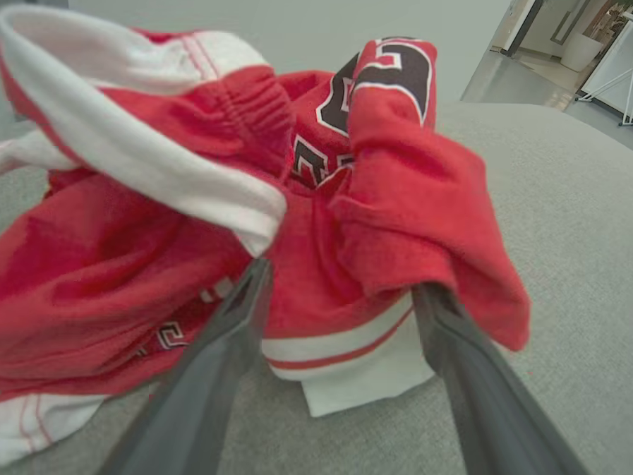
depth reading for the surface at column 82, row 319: 11 centimeters
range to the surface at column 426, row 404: 16 centimeters
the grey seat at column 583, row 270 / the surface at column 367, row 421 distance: 25 centimeters
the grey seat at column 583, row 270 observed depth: 28 centimeters
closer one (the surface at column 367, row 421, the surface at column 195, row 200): the surface at column 195, row 200
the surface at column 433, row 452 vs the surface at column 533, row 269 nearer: the surface at column 433, row 452
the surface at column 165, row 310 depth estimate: 12 centimeters
